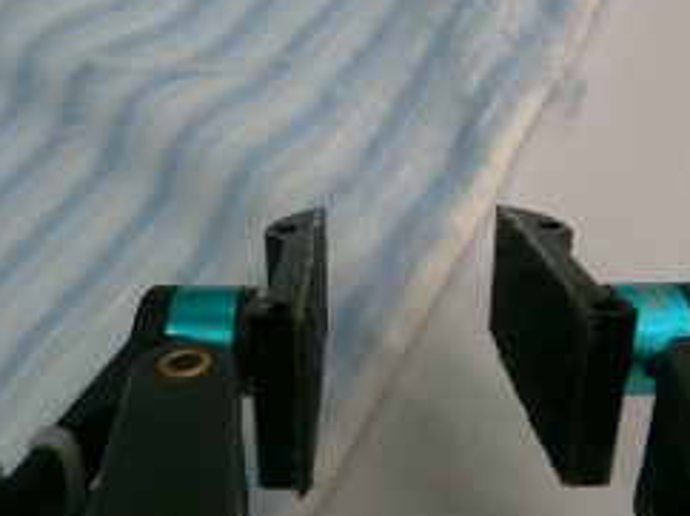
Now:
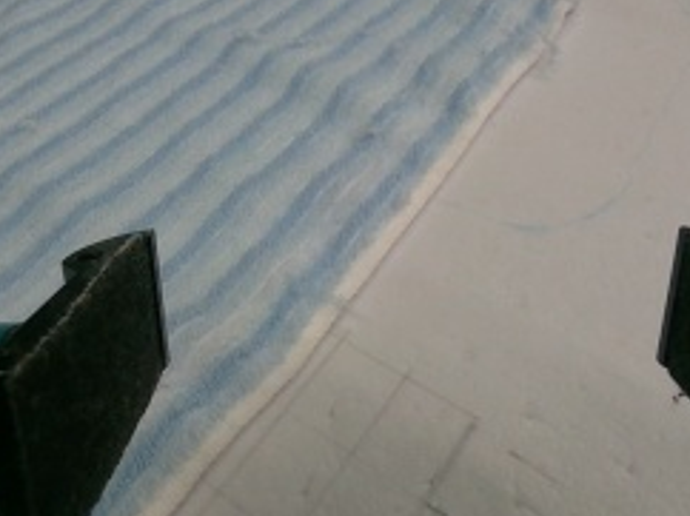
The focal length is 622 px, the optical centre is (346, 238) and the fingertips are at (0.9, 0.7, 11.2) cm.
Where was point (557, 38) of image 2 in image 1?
[582, 55]
